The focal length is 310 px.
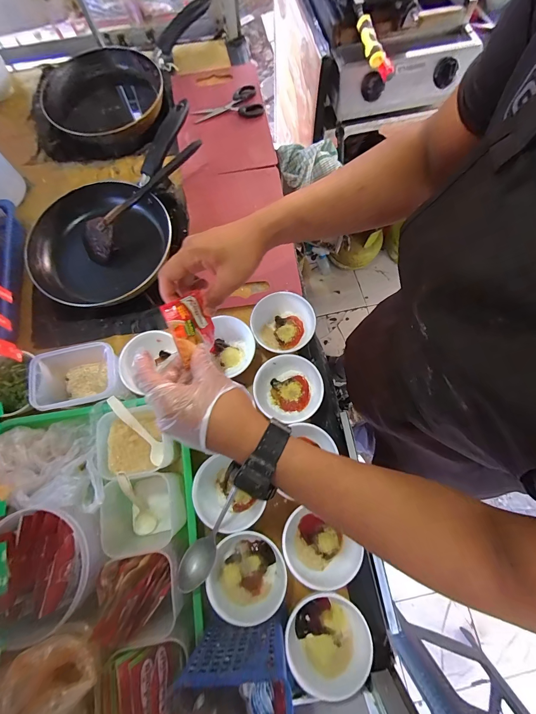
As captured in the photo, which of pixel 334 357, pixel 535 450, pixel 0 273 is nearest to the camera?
pixel 535 450

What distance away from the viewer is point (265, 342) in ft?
1.540

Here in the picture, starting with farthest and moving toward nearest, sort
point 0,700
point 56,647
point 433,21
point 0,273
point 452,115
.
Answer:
point 433,21 → point 0,273 → point 452,115 → point 56,647 → point 0,700

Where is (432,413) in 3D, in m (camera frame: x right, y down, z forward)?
(0.185, 0.064, 0.348)

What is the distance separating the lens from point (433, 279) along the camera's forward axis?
0.878 feet

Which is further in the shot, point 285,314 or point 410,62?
point 410,62

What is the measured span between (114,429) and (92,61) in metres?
0.762

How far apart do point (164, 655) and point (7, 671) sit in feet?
0.446

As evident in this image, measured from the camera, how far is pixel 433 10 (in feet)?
2.398

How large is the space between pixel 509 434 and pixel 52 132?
0.920m

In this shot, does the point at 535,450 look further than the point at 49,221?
No

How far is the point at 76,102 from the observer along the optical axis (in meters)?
0.664

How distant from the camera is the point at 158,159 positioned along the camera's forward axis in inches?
20.38

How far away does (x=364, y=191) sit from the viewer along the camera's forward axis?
1.221 ft

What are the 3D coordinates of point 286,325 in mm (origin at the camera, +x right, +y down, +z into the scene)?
(29, -50, 480)

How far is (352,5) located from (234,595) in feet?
3.774

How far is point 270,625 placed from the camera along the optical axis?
1.119 feet

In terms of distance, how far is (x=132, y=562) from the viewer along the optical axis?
34.2 cm

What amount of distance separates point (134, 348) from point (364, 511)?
36.4 cm

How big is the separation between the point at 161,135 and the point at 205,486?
56.2 cm

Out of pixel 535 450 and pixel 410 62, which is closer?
pixel 535 450

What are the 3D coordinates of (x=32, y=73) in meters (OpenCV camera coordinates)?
(-0.517, -0.624, 0.677)

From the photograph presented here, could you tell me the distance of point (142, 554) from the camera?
0.344 m
